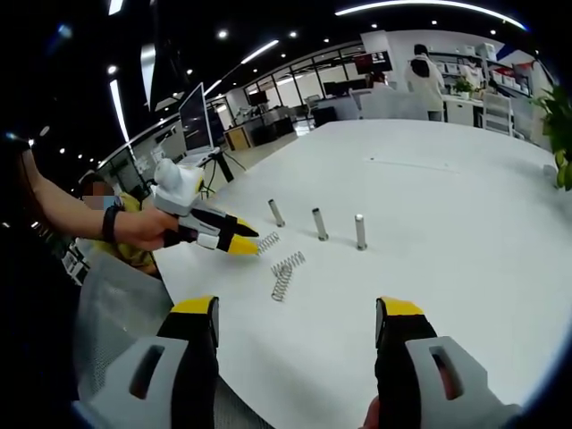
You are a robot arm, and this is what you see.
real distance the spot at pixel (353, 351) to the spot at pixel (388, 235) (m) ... 0.18
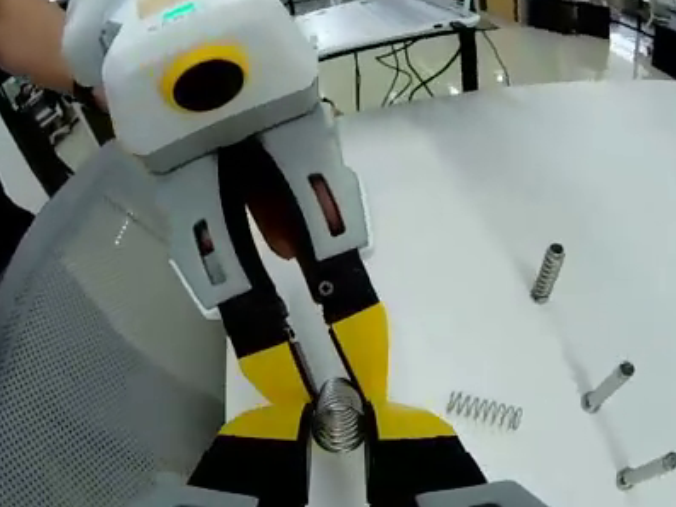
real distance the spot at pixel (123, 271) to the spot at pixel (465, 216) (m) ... 0.34
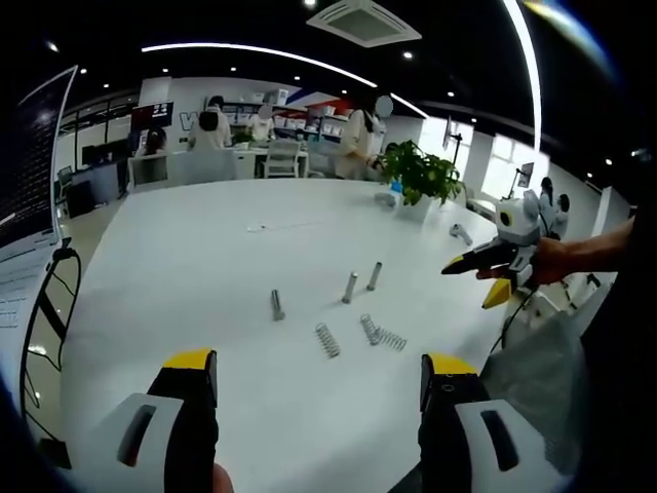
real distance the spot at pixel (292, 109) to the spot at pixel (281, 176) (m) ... 3.27
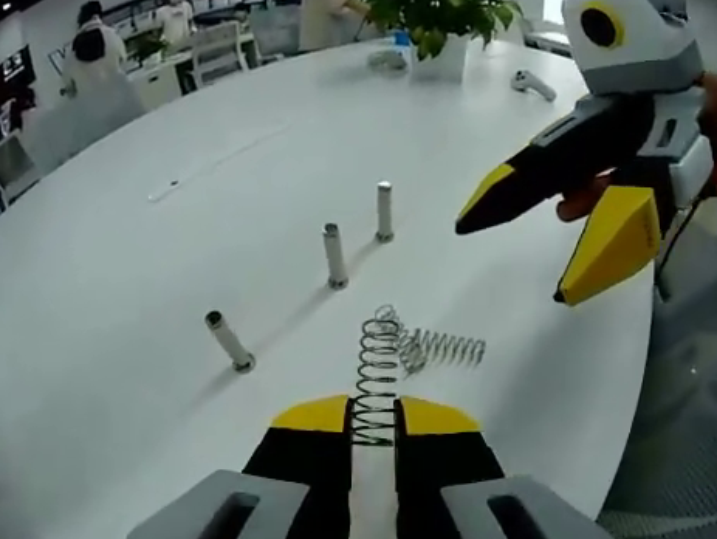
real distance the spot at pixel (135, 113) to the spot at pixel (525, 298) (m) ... 1.27
